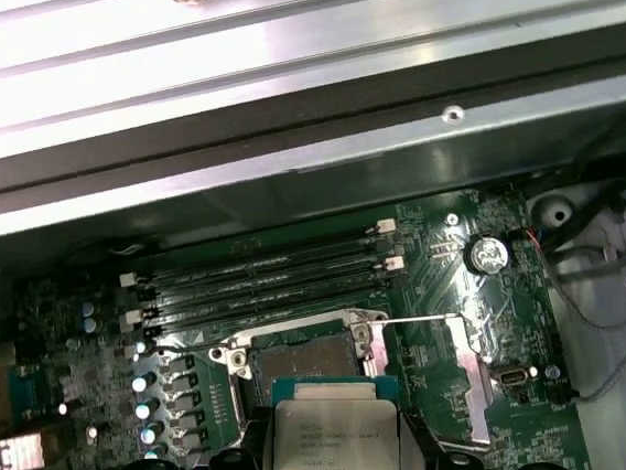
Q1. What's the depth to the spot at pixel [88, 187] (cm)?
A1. 10.2 cm

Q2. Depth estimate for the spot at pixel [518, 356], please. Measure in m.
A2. 0.242 m

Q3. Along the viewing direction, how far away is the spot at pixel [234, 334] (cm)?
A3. 24.4 cm

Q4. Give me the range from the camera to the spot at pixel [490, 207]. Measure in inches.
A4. 9.9 in

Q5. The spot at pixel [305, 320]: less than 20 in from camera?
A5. yes

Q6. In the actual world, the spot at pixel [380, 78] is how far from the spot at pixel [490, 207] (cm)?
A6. 17.3 cm

